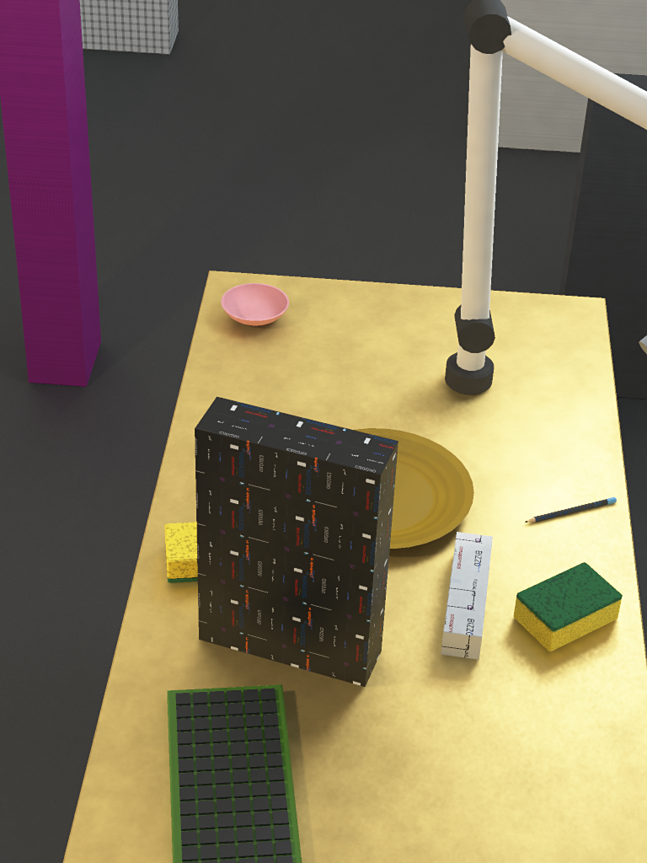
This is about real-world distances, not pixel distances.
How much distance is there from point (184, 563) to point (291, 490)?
0.974 feet

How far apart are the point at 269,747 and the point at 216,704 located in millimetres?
85

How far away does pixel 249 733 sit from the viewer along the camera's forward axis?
173.7 centimetres

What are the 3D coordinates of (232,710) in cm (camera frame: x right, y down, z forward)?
(-10.0, 30.9, 176.2)

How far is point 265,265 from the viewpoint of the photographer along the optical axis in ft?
12.825

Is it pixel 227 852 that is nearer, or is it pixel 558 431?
pixel 227 852

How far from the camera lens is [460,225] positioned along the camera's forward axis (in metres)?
4.090

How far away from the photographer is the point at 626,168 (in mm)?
3179

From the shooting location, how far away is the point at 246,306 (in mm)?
2418

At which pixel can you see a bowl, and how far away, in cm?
(254, 303), 242.5 cm

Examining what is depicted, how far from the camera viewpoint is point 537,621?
187.2cm

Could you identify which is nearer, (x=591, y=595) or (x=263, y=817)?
(x=263, y=817)

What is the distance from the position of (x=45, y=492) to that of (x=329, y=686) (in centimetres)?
151.0

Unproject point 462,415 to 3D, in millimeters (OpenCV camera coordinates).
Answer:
(194, -22, 2228)

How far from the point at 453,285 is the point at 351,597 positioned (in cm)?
220.9

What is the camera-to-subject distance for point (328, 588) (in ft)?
5.728

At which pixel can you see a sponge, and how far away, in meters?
[567,606], 1.878 meters

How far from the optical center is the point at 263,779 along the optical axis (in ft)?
5.537
